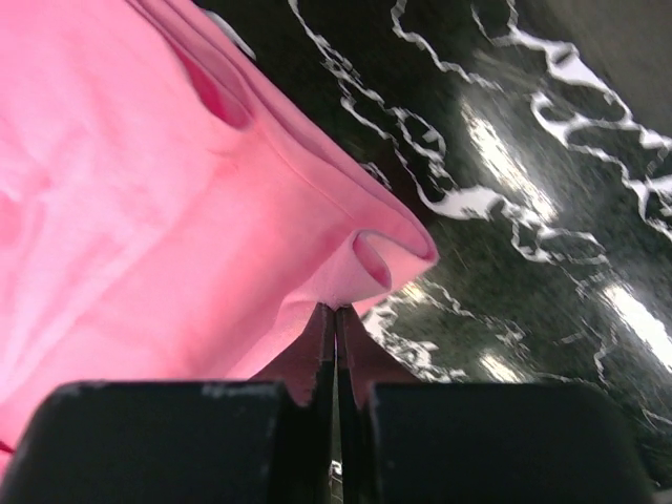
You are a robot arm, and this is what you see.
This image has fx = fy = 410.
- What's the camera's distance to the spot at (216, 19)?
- roughly 0.160 m
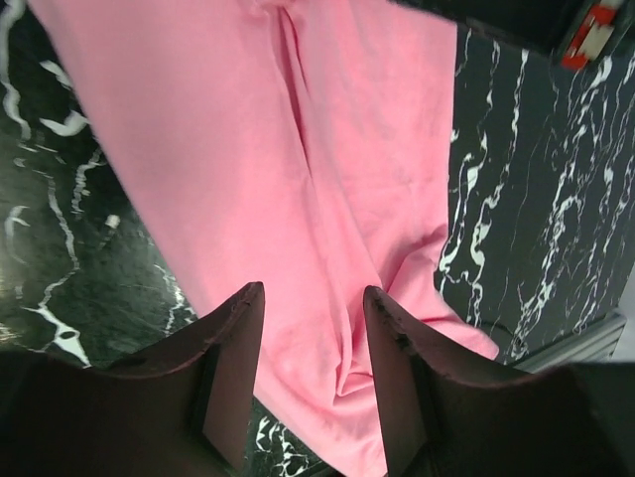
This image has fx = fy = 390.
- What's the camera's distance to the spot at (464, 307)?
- roughly 0.387 m
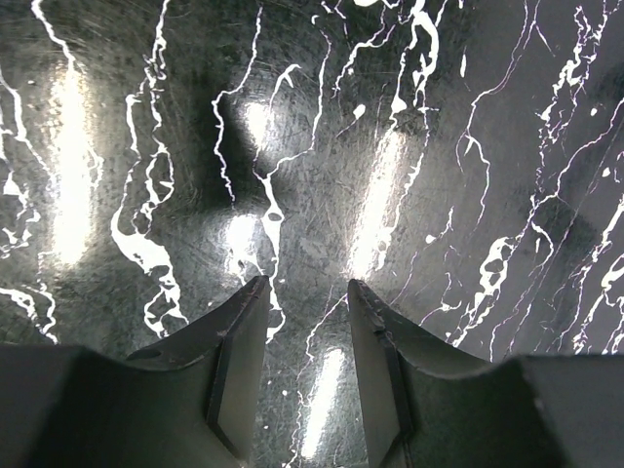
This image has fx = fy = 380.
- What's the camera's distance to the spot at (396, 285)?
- roughly 0.235 m
